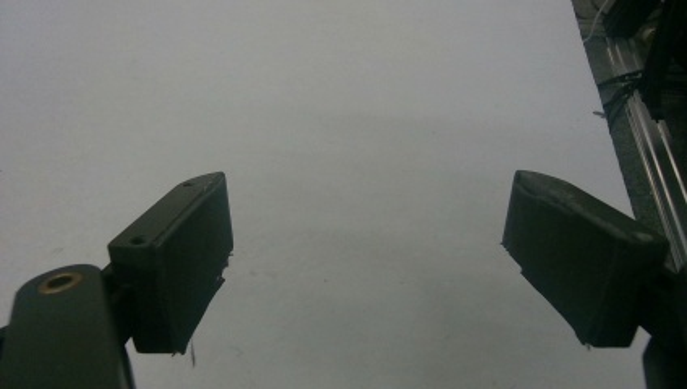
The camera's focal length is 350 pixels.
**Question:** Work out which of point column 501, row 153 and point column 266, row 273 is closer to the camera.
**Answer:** point column 266, row 273

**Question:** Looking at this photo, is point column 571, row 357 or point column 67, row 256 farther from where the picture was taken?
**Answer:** point column 67, row 256

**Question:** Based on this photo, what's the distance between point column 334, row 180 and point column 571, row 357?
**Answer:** 4.1 in

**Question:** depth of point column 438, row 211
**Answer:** 5.5 in

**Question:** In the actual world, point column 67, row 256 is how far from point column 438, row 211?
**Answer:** 5.8 in

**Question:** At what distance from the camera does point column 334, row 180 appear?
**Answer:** 5.9 in

